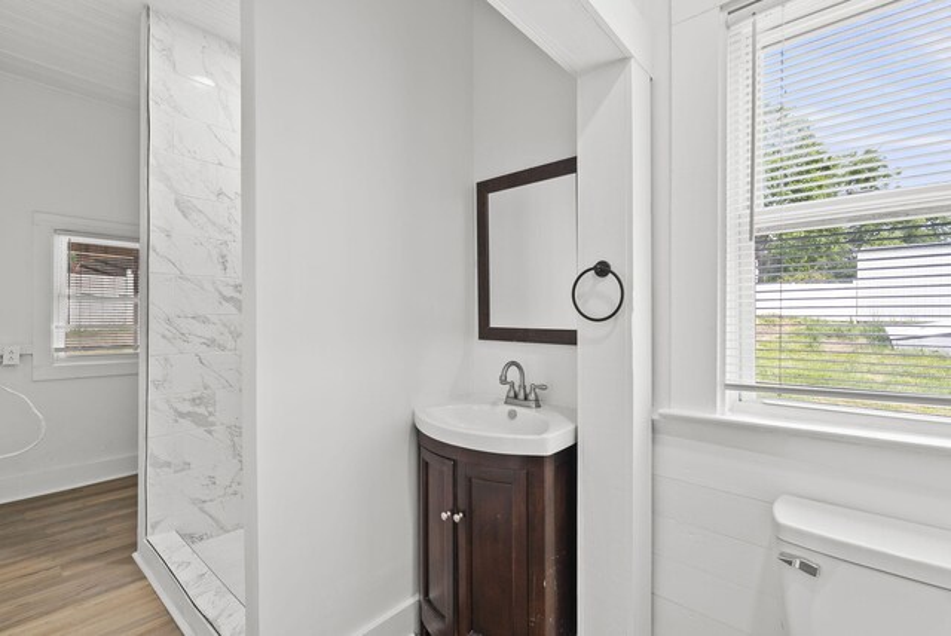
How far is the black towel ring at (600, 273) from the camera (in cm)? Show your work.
Edges: (600, 259), (599, 323)
Real size ≈ 19.2 cm
Size in the image = √((600 − 599)² + (323 − 259)²) = 64 px
Focal length ≈ 460 px
Distance from the camera = focal length × real size / size in the image = 460 × 19.2 / 64 = 138.0 cm
